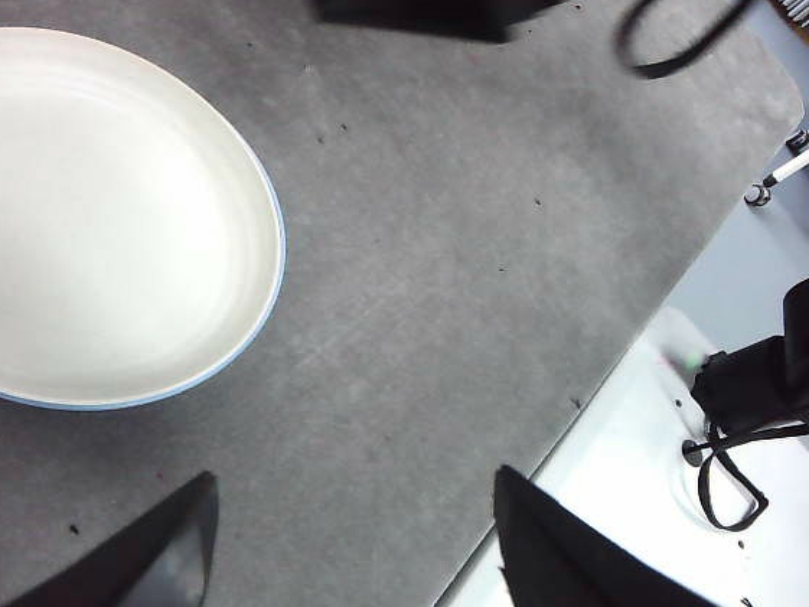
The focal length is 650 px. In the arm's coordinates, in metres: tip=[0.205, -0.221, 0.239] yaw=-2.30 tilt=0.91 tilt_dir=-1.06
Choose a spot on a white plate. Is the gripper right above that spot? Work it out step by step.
White plate: at (85, 225)
Spot straight below the gripper: (181, 603)
Error right in the image ≈ -0.072 m
Error up in the image ≈ 0.169 m
Image right, in the arm's axes = (cos(yaw), sin(yaw)) = (cos(-2.30), sin(-2.30)) = (-0.666, -0.746)
Image up, in the arm's axes = (-sin(yaw), cos(yaw)) = (0.746, -0.666)
Move = error right × image right + error up × image up = -0.072 × (-0.666, -0.746) + 0.169 × (0.746, -0.666) = (0.174, -0.059) m
New position = tip + move = (0.205, -0.221) + (0.174, -0.059) = (0.379, -0.280) m
Distance to move = √(0.174² + (-0.059)²) = 0.184 m
Lined up (within 0.02 m)? 0.184 ≥ 0.02, so no
